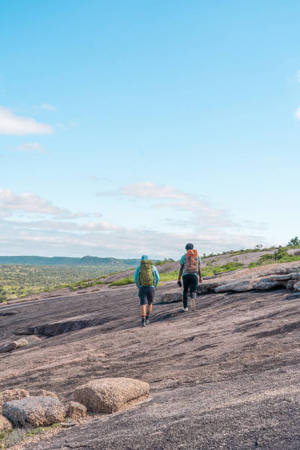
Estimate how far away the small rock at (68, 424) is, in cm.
624.2
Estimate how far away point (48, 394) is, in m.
7.281
